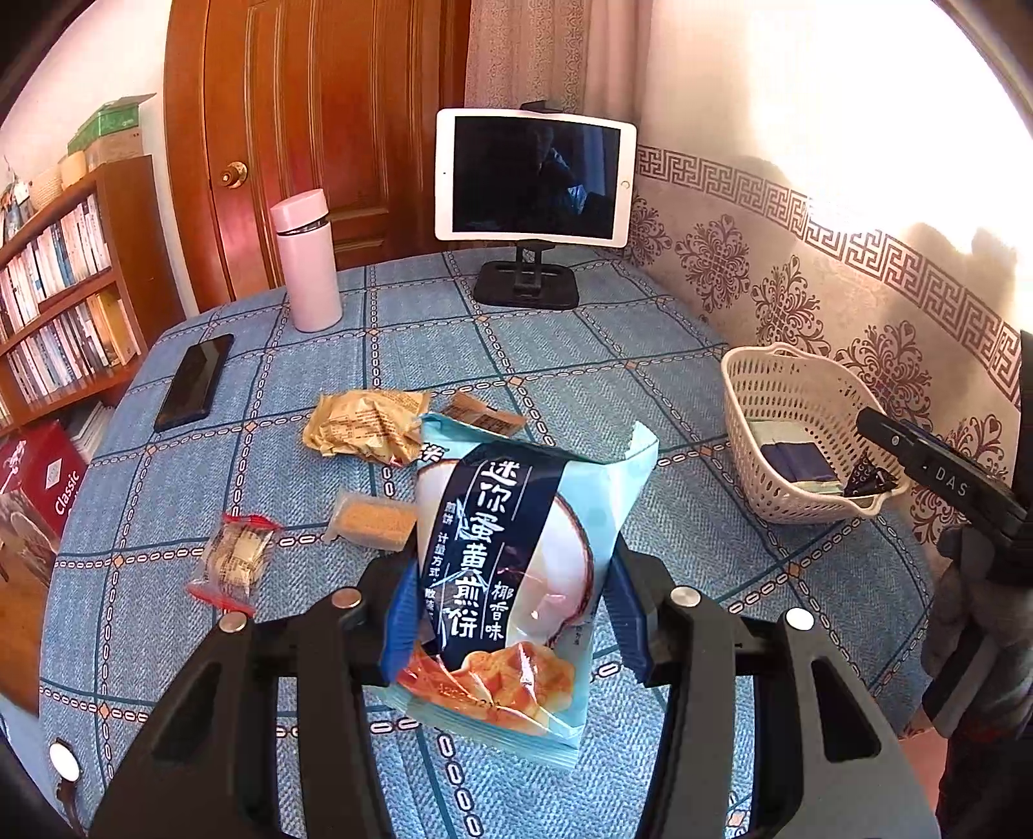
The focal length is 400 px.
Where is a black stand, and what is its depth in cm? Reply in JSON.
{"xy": [503, 284], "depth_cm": 50.8}
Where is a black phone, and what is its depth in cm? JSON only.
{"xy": [192, 392], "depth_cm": 32.4}
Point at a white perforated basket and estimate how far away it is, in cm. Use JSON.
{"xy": [769, 383], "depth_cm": 30.6}
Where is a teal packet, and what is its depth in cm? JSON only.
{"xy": [518, 525], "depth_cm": 9.3}
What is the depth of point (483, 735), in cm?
8.3
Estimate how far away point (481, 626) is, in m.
0.090
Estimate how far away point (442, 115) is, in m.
0.346
